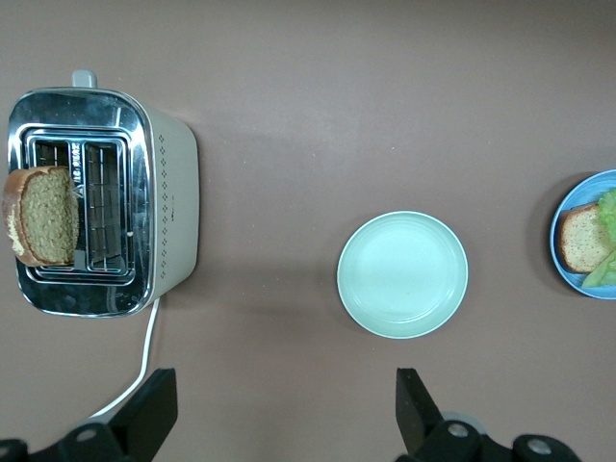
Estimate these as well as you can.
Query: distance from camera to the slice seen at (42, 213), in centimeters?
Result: Approx. 37.6 centimeters
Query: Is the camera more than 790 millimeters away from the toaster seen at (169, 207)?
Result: No
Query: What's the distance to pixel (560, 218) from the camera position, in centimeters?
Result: Approx. 56.8 centimeters
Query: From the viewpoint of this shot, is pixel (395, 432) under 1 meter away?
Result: Yes
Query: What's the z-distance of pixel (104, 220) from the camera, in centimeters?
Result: Approx. 41.8 centimeters
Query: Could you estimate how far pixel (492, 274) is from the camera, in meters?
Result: Approx. 0.588 meters
